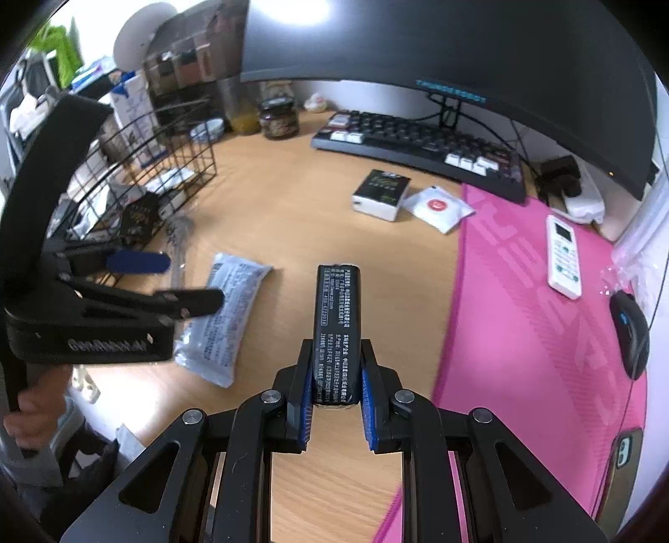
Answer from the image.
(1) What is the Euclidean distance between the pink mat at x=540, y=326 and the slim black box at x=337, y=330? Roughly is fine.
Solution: Around 8 inches
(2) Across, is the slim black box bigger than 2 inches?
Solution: No
